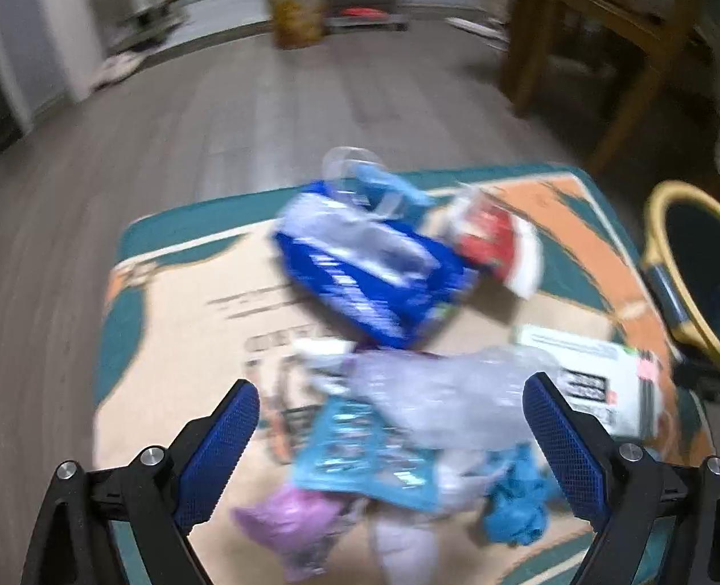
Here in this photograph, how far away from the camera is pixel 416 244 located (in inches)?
8.58

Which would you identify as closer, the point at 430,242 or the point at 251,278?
the point at 430,242

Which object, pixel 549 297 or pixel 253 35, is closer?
pixel 549 297

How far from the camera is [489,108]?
792 millimetres

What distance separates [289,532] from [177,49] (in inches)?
73.48

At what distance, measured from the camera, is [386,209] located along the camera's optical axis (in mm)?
227

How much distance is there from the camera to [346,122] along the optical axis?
29.82 inches

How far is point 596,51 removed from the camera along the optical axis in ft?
3.114

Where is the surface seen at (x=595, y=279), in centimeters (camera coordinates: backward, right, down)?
(-25.7, 20.5, -1.1)

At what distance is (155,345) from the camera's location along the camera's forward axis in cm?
24.2

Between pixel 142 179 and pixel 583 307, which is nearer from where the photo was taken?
pixel 583 307

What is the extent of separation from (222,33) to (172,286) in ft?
5.419

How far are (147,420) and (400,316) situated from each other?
0.654 ft

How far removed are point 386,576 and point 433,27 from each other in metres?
1.658

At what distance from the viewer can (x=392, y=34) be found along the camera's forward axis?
3.569ft

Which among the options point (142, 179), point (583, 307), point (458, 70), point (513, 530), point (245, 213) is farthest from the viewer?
point (458, 70)

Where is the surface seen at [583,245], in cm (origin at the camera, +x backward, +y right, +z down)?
(-27.4, 20.5, -4.3)

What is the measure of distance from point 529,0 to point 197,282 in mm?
936

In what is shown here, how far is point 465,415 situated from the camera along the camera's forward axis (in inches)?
5.66

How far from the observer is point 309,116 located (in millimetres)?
778

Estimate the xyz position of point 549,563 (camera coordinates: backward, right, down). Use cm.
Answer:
(-15.2, 11.8, 18.0)

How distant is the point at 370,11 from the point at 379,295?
139.7cm

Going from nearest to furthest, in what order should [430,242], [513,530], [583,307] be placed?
[513,530] → [430,242] → [583,307]
